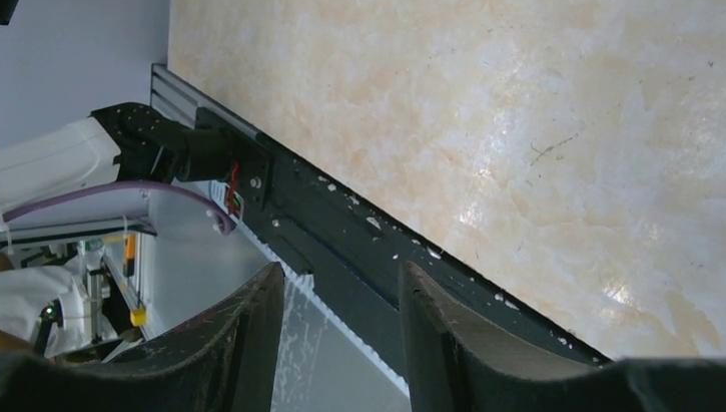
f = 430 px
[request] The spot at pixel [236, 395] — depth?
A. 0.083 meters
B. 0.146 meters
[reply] A
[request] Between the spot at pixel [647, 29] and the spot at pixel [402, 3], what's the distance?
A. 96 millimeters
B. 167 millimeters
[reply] B
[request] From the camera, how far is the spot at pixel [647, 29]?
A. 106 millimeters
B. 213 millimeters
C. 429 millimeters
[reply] B
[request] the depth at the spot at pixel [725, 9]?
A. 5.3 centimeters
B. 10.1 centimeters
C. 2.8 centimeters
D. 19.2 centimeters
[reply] D
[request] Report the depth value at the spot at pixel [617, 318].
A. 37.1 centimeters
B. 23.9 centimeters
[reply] B
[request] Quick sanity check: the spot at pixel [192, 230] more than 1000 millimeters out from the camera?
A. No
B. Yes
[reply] A
